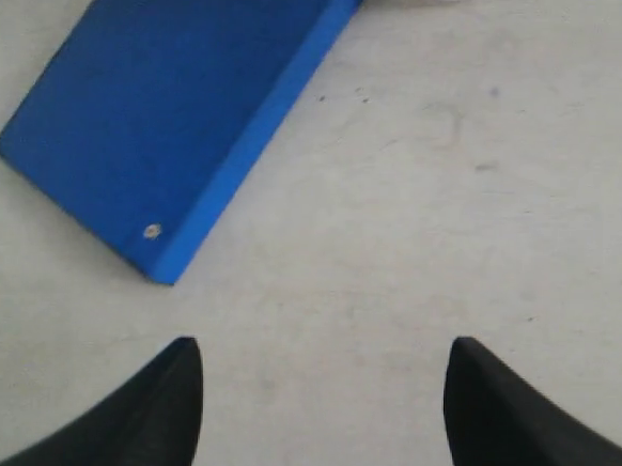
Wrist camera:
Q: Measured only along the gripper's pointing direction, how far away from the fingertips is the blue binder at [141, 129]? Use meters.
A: About 0.170 meters
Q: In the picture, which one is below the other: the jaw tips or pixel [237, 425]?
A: Pixel [237, 425]
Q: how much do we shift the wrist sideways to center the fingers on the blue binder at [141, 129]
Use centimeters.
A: 9.1 centimeters left
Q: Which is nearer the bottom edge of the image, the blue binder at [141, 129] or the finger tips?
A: The finger tips
